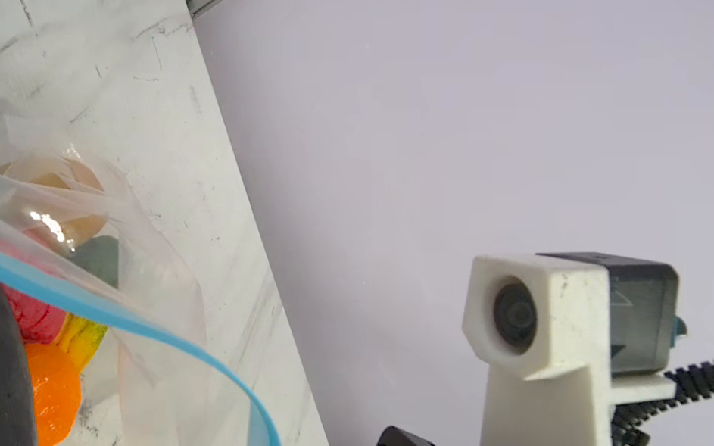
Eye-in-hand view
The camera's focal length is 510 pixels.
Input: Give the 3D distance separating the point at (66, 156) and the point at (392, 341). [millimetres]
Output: 467 millimetres
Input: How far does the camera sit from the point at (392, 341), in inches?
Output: 27.4 inches
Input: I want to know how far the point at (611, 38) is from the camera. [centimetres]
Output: 61.1 centimetres
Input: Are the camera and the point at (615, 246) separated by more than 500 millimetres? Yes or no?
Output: Yes
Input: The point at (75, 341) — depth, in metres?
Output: 0.287 metres
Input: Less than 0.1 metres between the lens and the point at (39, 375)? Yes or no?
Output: No
